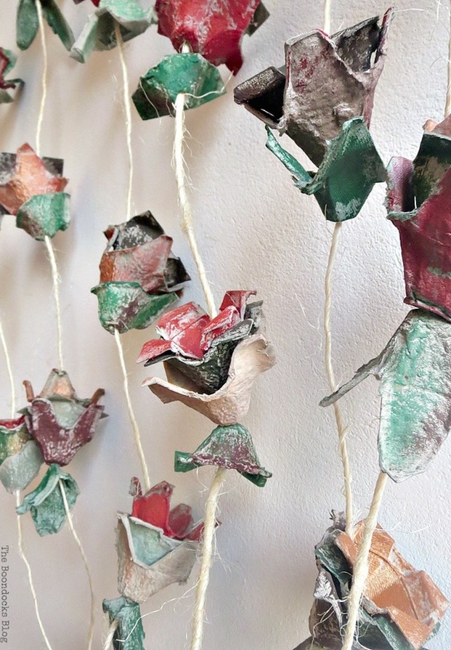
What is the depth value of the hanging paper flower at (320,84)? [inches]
approx. 11.4 in
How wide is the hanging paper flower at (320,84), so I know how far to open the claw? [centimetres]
approx. 6.7 cm
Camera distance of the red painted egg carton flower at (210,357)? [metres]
approx. 0.305 m
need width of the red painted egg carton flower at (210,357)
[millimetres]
approx. 60 mm
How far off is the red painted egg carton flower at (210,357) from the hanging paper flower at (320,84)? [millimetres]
approx. 123 mm
